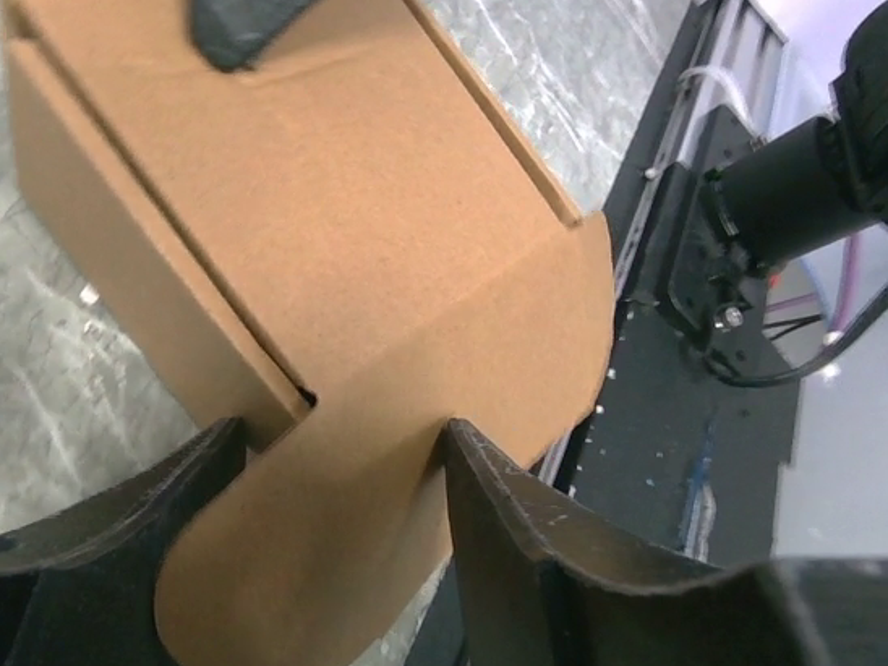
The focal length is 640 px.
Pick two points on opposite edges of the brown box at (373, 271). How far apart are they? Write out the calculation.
True span ≈ 12.5 cm
Edge pixels: (141, 345), (574, 209)
Apparent span = sqrt((574 - 141)^2 + (345 - 209)^2) = 454 px
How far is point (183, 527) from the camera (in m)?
0.097
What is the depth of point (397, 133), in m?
0.159
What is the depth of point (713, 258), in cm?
32.9
